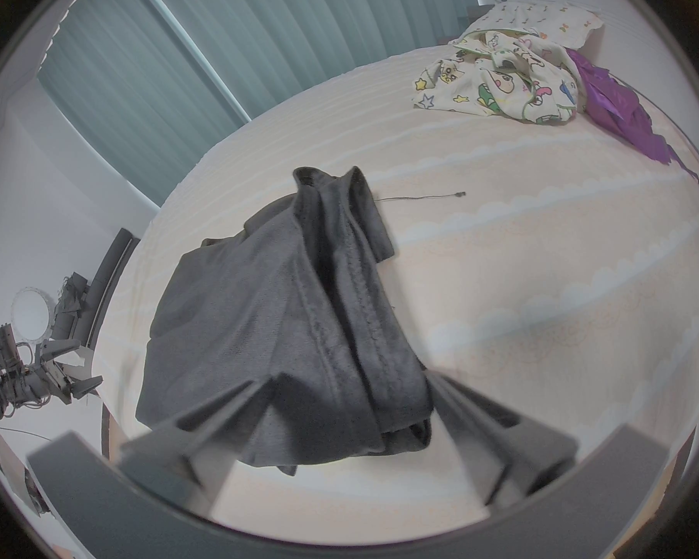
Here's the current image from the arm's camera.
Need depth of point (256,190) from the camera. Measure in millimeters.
Roughly 284 mm
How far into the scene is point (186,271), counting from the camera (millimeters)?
Roughly 214 mm
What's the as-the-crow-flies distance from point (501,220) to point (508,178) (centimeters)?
Roughly 5.3 cm
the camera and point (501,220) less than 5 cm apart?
No
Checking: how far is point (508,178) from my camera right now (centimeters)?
Roughly 13.0 cm
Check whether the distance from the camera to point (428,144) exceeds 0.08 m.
Yes
